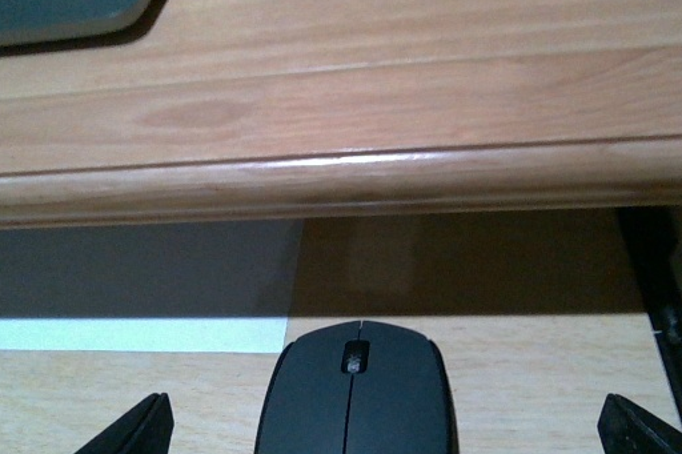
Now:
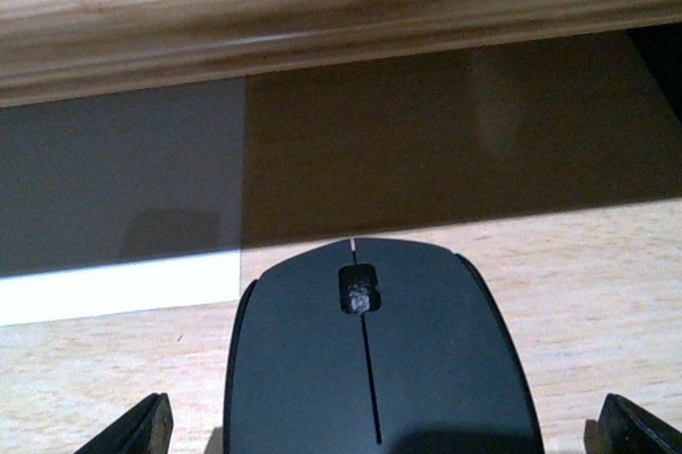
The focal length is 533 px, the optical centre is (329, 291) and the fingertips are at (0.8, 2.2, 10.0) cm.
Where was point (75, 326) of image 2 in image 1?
[171, 358]
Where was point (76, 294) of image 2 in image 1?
[175, 336]
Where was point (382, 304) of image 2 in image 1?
[367, 369]
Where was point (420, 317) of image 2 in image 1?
[390, 380]
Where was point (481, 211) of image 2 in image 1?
[462, 308]
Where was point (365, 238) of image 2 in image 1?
[370, 321]
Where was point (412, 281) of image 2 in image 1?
[392, 355]
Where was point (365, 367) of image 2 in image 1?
[346, 408]
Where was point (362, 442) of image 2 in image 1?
[333, 453]
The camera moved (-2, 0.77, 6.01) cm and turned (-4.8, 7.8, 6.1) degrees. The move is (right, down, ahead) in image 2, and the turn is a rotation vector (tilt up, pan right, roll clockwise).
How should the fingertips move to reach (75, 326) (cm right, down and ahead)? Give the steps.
Match in image 1: (171, 358)
Lens distortion: small, but the parallax is too slight for a reliable depth
Estimated depth ≈ 14.2 cm
Right of the camera = (x − centre x) × depth / focal length = (75 − 329) × 14.2 / 533 = -6.8 cm
Down from the camera = (y − centre y) × depth / focal length = (326 − 291) × 14.2 / 533 = 0.9 cm
From the fingertips = (right, down, depth) − fingertips = (-6.8, 0.9, 14.2) − (0.8, 2.2, 10.0) = (-7.6, -1.3, 4.2) cm
Between the fingers? no
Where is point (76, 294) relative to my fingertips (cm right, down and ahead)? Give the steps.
Match in image 1: (175, 336)
Lens distortion: small, but the parallax is too slight for a reliable depth
Estimated depth ≈ 14.7 cm
Right of the camera = (x − centre x) × depth / focal length = (76 − 329) × 14.7 / 533 = -7.0 cm
Down from the camera = (y − centre y) × depth / focal length = (294 − 291) × 14.7 / 533 = 0.1 cm
From the fingertips = (right, down, depth) − fingertips = (-7.0, 0.1, 14.7) − (0.8, 2.2, 10.0) = (-7.8, -2.1, 4.7) cm
Between the fingers? no
